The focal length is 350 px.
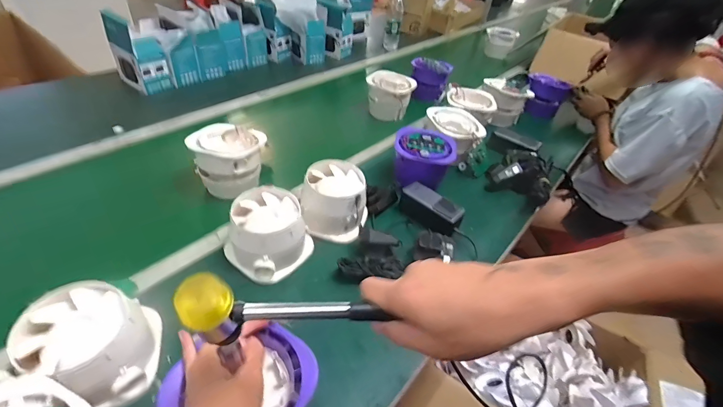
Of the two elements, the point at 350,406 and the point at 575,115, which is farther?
the point at 575,115

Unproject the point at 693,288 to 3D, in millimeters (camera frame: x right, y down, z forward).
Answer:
(212, 55, 224)

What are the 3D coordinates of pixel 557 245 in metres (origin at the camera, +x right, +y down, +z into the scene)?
(0.696, 0.149, 1.242)

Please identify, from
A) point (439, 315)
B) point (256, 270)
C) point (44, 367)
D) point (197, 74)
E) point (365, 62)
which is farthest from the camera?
point (365, 62)

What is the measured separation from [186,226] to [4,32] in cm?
130.0

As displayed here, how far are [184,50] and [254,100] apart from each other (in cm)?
23.7

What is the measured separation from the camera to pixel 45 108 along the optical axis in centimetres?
113.3

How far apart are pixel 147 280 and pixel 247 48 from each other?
0.888m

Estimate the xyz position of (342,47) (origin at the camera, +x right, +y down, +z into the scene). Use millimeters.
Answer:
(-76, -607, 1358)

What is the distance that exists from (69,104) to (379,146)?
1.071 m

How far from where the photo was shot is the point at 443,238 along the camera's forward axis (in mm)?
637

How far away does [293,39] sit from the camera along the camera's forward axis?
4.112 feet

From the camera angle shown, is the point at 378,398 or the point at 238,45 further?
the point at 238,45

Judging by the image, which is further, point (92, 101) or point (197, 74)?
point (92, 101)

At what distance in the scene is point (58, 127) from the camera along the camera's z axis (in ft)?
3.815

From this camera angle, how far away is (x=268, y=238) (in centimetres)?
57.2

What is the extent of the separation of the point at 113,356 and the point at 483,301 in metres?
0.423

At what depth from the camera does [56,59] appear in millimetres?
1329

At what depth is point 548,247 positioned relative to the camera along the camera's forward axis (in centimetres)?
127.1

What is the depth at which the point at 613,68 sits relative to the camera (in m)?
1.074

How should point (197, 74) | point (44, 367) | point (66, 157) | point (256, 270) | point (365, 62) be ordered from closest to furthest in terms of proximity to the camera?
1. point (44, 367)
2. point (256, 270)
3. point (66, 157)
4. point (197, 74)
5. point (365, 62)

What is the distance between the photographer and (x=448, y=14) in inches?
68.66

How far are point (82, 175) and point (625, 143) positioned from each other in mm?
1381
